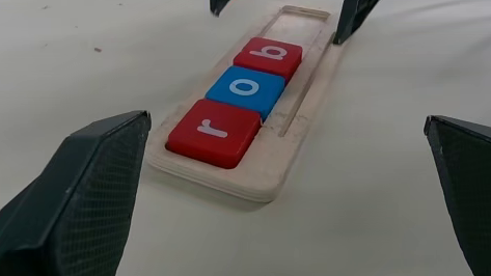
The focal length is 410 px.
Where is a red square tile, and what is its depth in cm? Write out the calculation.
Pixel: (215, 134)
Edge pixels: (179, 121), (251, 144)
Span in pixels = √((251 - 179)² + (144 - 121)²) = 76 px
Physical span ≈ 3.5 cm
Depth = focal length × physical span / span in pixels = 410 × 3.5 / 76 = 18.9 cm
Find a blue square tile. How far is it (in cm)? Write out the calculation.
Pixel: (243, 87)
Edge pixels: (219, 78), (276, 99)
Span in pixels = √((276 - 219)² + (99 - 78)²) = 61 px
Physical span ≈ 3.3 cm
Depth = focal length × physical span / span in pixels = 410 × 3.3 / 61 = 22.2 cm
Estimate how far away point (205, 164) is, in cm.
17.9
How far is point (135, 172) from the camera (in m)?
0.09
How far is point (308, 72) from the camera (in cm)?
24.1
